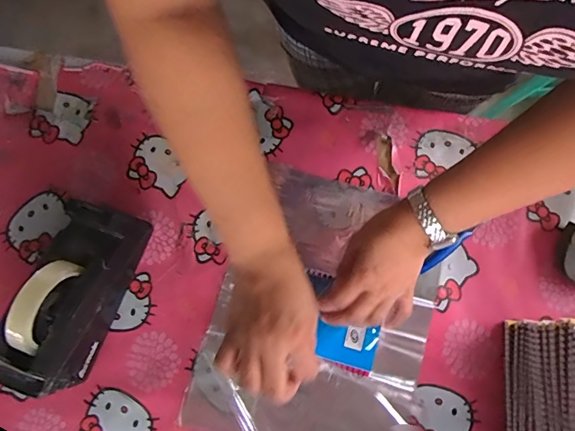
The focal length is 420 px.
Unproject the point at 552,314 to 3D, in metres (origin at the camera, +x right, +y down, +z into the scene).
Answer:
(0.320, 0.120, 0.492)

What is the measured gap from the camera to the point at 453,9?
0.222m

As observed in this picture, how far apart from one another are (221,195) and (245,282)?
84mm

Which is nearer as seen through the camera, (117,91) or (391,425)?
(391,425)

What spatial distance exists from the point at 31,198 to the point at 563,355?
62.8 centimetres

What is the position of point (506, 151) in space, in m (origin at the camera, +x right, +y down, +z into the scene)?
(0.184, -0.054, 0.343)

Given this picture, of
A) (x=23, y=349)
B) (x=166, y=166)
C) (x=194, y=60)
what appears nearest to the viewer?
(x=194, y=60)

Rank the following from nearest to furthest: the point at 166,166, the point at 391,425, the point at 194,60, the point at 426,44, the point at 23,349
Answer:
the point at 426,44 → the point at 194,60 → the point at 23,349 → the point at 391,425 → the point at 166,166

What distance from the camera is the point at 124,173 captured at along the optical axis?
0.550m

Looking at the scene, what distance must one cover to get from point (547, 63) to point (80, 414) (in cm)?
57.2

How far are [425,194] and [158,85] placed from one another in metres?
0.249

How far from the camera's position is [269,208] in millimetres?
364

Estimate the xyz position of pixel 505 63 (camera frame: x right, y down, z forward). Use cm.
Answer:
(13.4, -9.3, 25.2)

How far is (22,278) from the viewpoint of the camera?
1.751 ft

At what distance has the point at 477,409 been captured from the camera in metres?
0.473

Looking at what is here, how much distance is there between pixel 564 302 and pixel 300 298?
349 mm

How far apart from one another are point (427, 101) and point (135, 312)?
19.11 inches

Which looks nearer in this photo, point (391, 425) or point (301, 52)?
point (391, 425)

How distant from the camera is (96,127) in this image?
0.561m

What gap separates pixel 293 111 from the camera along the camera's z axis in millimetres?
555

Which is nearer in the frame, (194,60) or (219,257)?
(194,60)

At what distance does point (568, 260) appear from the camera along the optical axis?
18.97 inches

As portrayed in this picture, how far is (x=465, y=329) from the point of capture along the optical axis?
492 mm
